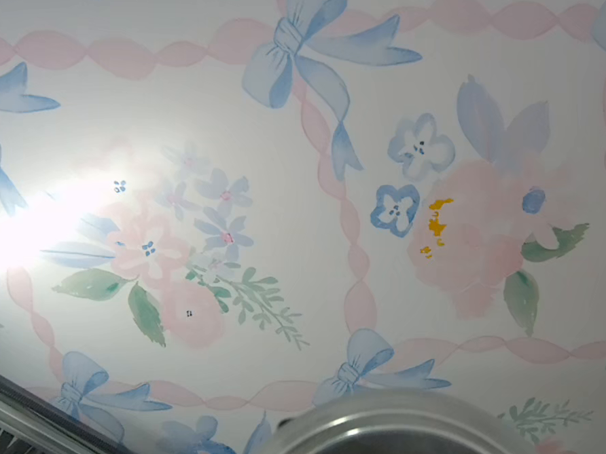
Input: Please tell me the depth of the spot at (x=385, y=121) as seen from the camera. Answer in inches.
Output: 20.0 inches
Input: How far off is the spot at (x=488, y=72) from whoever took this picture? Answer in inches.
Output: 18.8 inches
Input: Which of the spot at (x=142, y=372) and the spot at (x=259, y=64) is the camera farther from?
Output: The spot at (x=142, y=372)
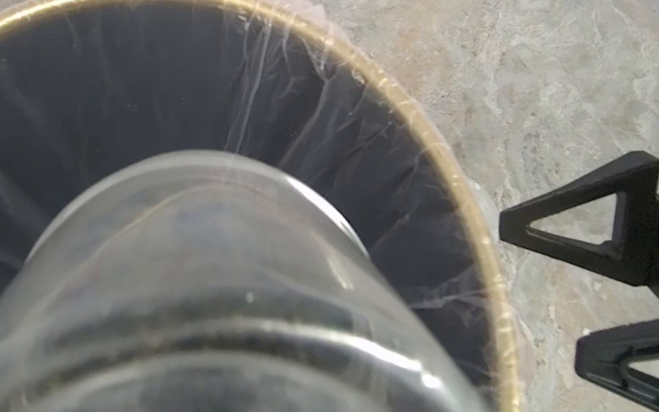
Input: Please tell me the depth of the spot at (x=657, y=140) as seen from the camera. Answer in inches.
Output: 22.9 inches
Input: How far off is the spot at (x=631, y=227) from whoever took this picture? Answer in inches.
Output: 11.9 inches
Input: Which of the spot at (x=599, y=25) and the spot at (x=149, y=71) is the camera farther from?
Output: The spot at (x=599, y=25)
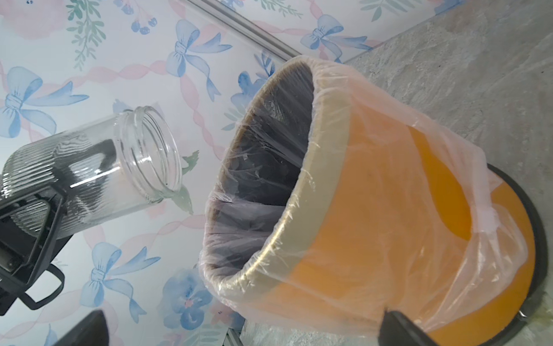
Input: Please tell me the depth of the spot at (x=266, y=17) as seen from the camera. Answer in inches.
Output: 28.5 inches
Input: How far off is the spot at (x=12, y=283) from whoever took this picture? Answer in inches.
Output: 7.8 inches
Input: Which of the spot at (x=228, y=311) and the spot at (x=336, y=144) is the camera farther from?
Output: The spot at (x=228, y=311)
